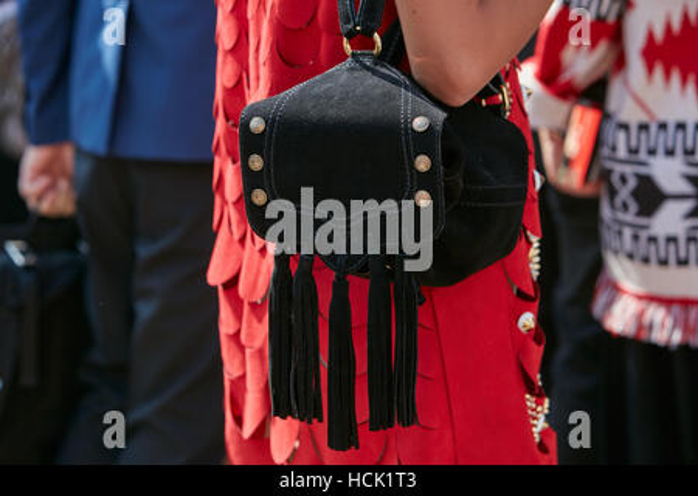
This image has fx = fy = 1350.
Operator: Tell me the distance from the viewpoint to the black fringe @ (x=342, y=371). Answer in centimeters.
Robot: 118.9 centimeters.
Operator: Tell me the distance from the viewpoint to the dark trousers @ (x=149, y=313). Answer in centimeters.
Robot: 182.3 centimeters.
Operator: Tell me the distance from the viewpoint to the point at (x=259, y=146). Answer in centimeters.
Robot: 116.1 centimeters.
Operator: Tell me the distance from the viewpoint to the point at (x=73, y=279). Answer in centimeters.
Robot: 198.7 centimeters.
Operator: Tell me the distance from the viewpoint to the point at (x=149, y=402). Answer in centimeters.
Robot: 183.9 centimeters.
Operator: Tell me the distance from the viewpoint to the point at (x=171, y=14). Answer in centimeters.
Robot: 170.5 centimeters.
